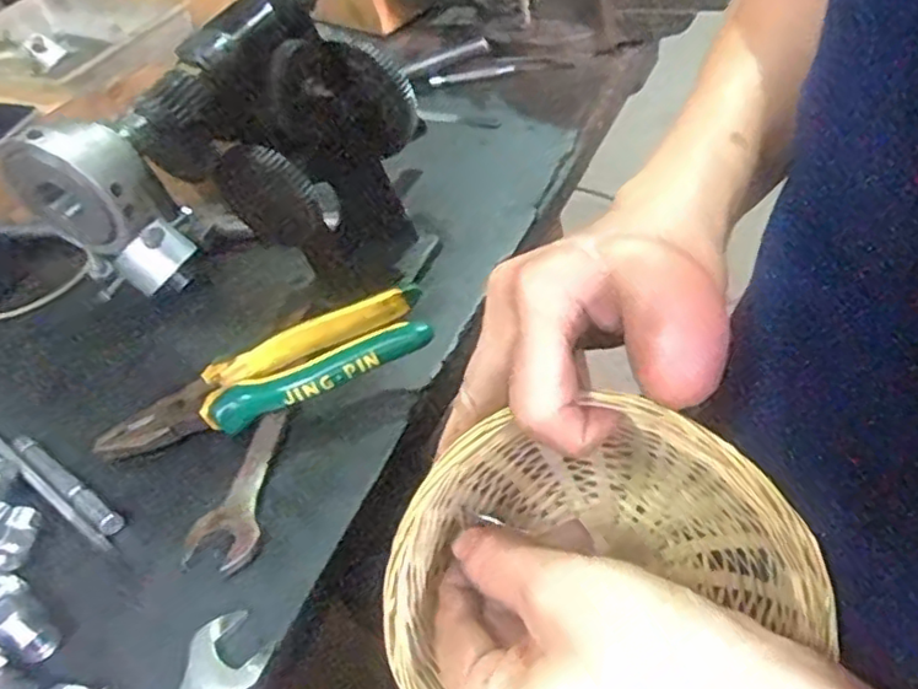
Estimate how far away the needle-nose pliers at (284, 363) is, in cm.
40.1
